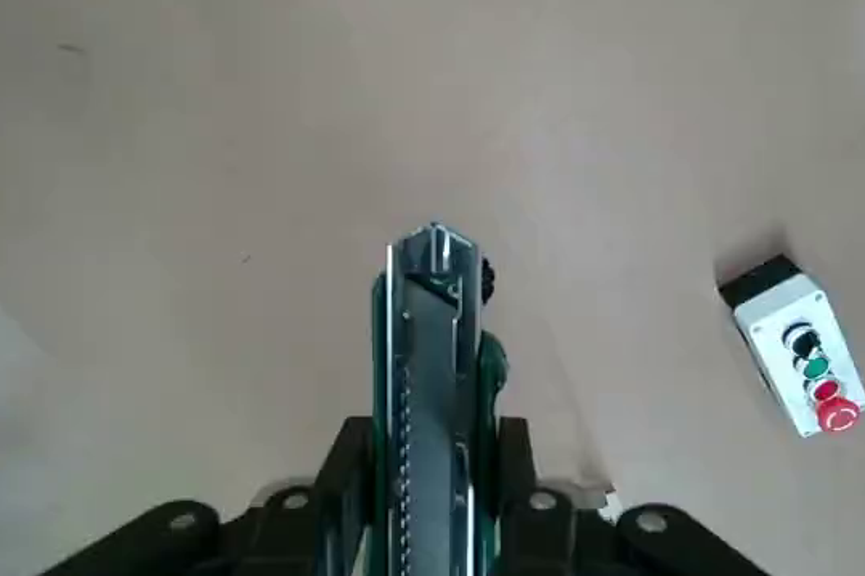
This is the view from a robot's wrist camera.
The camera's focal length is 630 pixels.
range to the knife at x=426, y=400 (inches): 5.6
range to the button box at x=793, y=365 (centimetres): 56.4
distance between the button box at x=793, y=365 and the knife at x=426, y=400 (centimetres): 52.4
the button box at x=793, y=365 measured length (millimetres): 177
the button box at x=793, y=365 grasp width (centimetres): 7.6
